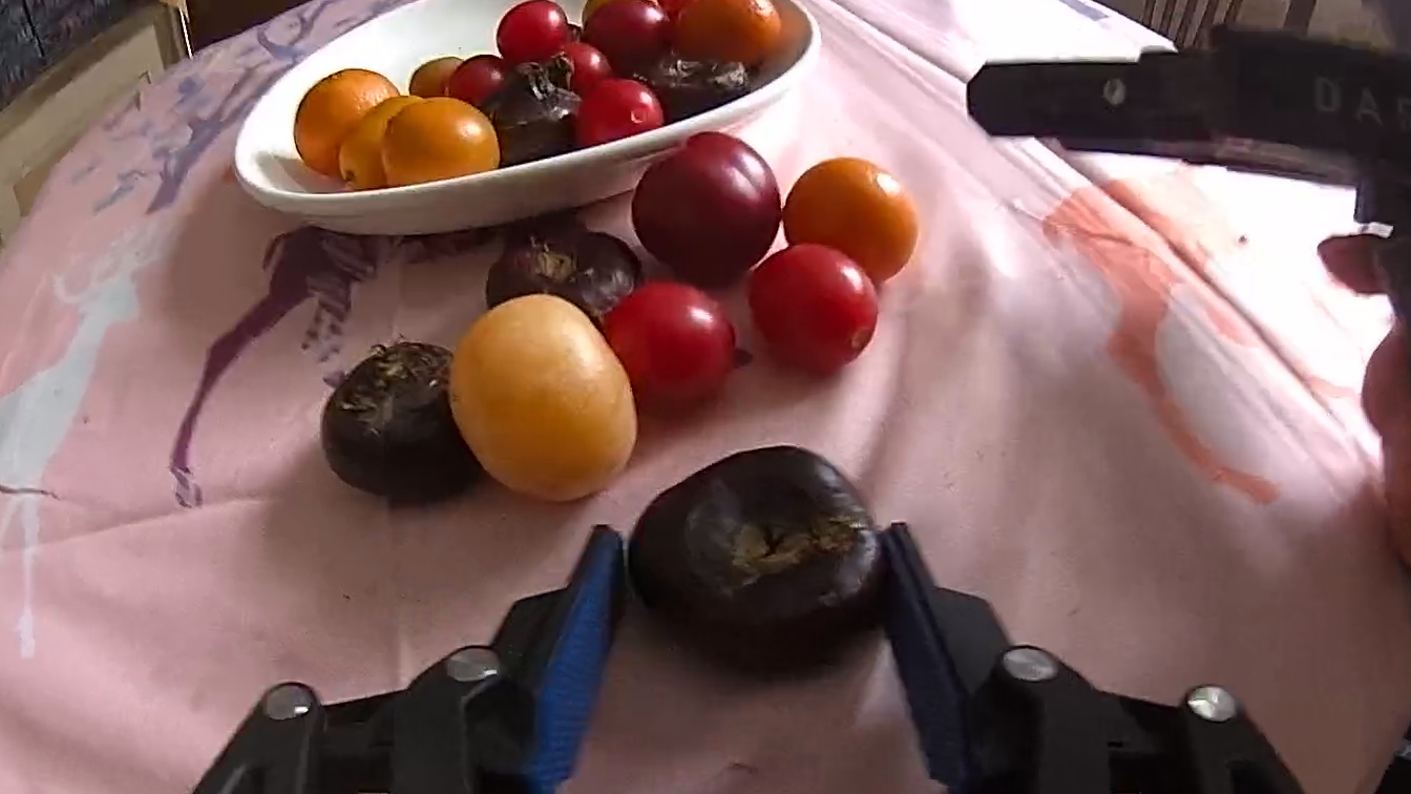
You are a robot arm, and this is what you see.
**Question:** Shifting the single dark chestnut which way, right or left in the camera view, would widen the horizontal gap between it and the pale yellow fruit at pixel (543, 399)?
**Answer:** right

**Question:** If the two objects were slid sideways until they lined up along the camera's line of sight, which would be blocked from view, the single dark chestnut or the dark red plum?
**Answer:** the dark red plum

**Question:** With image x growing to the right, if the target is the single dark chestnut and the gripper is at the pale yellow fruit at pixel (543, 399), is the error (target x minus gripper x) positive or negative?
**Answer:** positive

